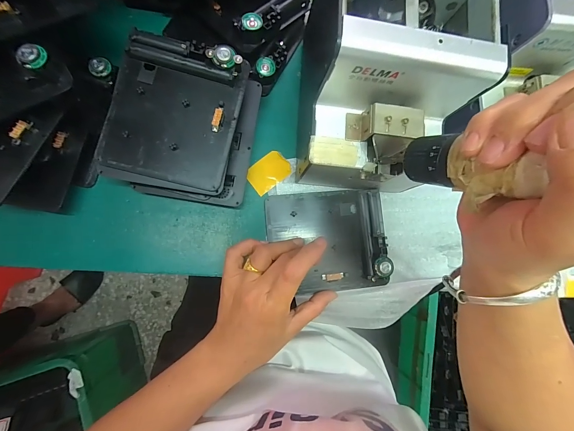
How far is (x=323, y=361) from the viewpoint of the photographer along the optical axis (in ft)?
1.139

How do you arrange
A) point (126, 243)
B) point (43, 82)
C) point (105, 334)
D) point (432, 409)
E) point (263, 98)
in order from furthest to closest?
point (105, 334)
point (432, 409)
point (263, 98)
point (126, 243)
point (43, 82)

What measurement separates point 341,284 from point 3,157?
0.335m

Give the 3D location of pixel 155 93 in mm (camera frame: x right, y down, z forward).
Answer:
(-121, -112, 248)

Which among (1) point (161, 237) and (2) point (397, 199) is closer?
(1) point (161, 237)

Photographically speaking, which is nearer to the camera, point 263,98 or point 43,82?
point 43,82

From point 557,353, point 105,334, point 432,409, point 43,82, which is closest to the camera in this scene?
point 557,353

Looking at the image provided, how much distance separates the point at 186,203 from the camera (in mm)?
288

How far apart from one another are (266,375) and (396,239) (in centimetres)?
21.7

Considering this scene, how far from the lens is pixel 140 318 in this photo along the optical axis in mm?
940

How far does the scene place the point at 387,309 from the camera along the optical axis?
12.18 inches

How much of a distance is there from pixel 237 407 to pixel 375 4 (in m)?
0.412

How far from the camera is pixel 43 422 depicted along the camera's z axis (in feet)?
2.600

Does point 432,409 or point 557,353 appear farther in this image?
point 432,409

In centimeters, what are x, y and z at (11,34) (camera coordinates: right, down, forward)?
(-20.9, -13.7, 20.6)

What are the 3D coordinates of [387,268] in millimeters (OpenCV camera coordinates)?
(107, 56, 289)

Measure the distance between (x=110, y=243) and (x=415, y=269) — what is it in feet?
1.109

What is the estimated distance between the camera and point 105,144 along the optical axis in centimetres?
23.7

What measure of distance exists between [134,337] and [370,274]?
941mm

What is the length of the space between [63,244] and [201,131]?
17.8 cm

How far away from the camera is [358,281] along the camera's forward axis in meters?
0.305

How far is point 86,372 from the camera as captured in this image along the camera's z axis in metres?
0.659

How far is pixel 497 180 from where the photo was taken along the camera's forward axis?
0.141 meters
